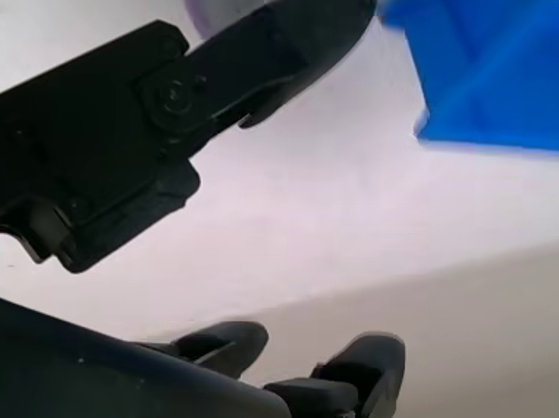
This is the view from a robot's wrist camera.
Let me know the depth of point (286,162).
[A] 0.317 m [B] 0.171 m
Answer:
[A] 0.317 m
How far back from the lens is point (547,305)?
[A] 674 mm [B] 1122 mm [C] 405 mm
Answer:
[C] 405 mm
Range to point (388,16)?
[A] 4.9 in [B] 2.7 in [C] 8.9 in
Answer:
[C] 8.9 in
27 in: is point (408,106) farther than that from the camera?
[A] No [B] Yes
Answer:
[A] No
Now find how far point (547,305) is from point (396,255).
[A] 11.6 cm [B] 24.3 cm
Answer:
[A] 11.6 cm
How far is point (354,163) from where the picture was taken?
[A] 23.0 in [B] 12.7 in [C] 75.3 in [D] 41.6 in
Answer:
[B] 12.7 in
